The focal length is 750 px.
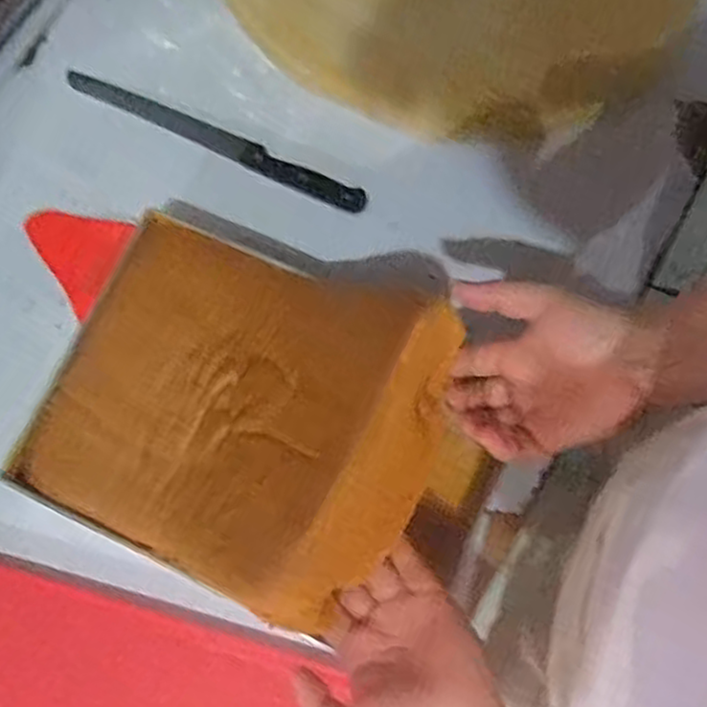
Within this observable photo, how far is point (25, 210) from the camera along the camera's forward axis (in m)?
0.687

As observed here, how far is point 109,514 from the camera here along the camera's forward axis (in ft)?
1.810

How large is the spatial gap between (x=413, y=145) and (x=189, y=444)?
353 millimetres

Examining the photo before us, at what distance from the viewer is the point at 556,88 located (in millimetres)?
688

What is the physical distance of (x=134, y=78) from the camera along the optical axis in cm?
71.5

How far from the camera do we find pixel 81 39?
71.8 centimetres

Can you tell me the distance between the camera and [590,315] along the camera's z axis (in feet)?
1.503

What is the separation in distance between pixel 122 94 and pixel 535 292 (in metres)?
0.460

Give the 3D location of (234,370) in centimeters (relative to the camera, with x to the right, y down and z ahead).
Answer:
(-8.7, 1.2, 55.1)

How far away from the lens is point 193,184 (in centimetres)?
69.7

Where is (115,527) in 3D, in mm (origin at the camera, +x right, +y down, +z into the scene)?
(-174, 127, 549)

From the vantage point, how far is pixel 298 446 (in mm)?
493

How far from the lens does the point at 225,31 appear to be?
0.725m

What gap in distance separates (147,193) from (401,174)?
237 mm

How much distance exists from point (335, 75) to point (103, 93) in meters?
0.221

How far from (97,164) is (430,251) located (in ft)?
1.049

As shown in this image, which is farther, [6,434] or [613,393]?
[6,434]

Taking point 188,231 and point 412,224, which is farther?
point 412,224

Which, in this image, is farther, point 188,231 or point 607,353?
point 188,231

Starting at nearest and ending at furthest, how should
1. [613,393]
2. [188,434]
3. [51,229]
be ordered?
[613,393]
[188,434]
[51,229]

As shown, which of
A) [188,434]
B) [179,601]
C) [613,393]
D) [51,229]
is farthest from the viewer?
[51,229]

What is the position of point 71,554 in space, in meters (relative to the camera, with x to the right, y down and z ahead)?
(-0.233, 0.166, 0.622)
